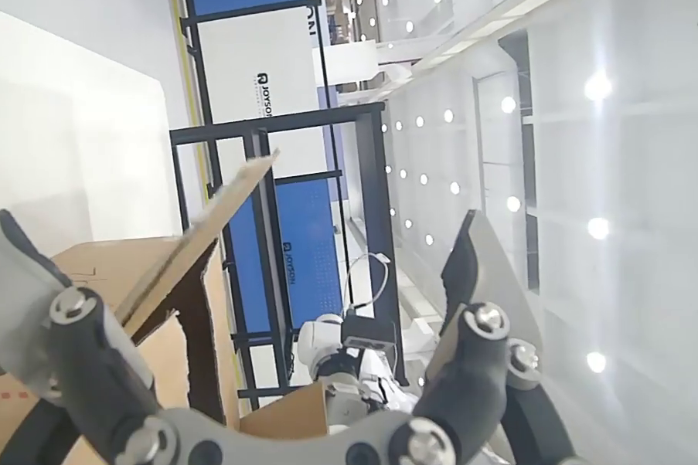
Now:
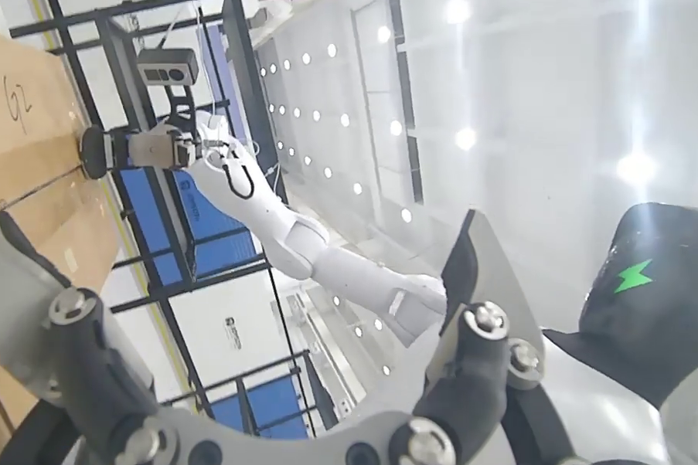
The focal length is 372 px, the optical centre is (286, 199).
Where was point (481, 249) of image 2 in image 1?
on the gripper
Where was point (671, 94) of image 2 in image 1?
out of view
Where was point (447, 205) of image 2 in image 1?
[568, 299]
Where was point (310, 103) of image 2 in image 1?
[418, 166]
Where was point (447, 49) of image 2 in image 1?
[581, 127]
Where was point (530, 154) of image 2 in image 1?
[678, 258]
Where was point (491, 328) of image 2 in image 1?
on the gripper
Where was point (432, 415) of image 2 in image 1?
on the gripper
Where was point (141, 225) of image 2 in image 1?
[238, 274]
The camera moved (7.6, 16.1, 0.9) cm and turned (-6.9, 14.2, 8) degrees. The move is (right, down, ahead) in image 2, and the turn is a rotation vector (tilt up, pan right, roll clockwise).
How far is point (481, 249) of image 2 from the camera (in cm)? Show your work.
In image 1: it moves with the camera, so can't triangulate
Estimated depth ~ 10.5 cm
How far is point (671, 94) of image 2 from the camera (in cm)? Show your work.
In image 1: out of view, so can't triangulate
Estimated depth ~ 333.5 cm
